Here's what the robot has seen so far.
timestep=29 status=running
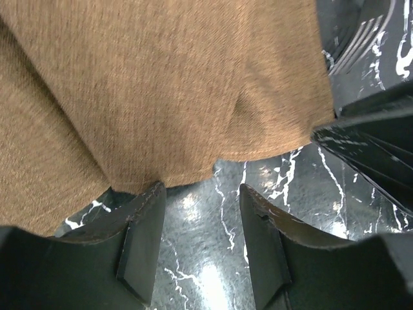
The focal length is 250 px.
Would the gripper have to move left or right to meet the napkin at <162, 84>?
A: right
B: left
B
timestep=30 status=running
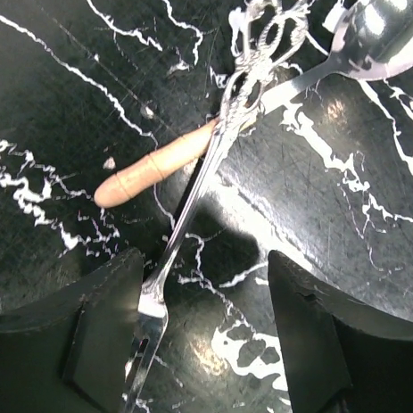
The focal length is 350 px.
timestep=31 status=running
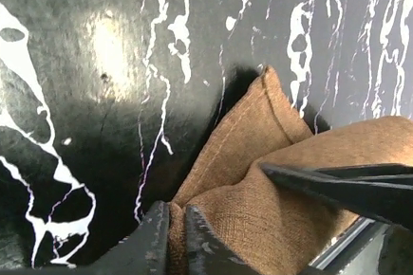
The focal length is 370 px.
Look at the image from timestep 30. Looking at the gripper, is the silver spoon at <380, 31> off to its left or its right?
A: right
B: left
A
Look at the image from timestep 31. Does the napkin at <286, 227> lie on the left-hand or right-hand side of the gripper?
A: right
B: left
A
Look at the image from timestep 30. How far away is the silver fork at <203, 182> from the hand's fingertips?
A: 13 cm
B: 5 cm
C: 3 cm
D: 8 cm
C
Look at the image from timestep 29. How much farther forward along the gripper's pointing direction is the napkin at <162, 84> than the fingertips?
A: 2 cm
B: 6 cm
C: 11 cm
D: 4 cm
D
